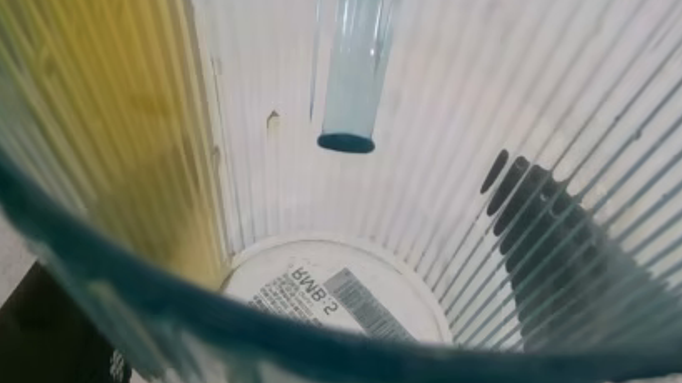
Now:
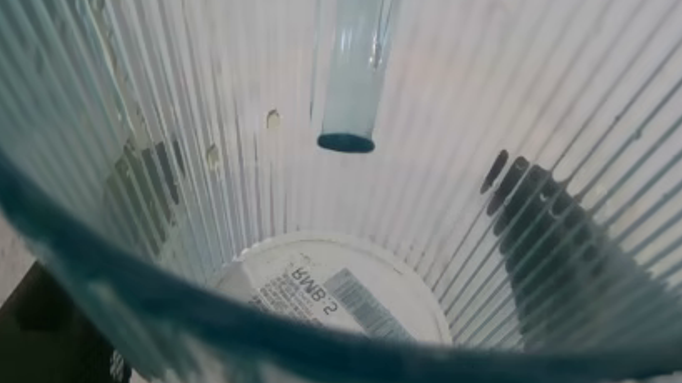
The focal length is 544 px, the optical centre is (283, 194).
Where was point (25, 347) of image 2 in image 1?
on the gripper
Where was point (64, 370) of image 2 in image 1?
on the gripper
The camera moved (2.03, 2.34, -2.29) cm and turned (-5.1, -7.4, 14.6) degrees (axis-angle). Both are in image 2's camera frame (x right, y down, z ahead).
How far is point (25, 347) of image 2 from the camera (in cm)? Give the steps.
Same point in image 1: it moves with the camera, so can't triangulate
Estimated depth ~ 7.5 cm
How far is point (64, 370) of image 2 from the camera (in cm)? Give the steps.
Same point in image 1: it moves with the camera, so can't triangulate
Estimated depth ~ 7.3 cm
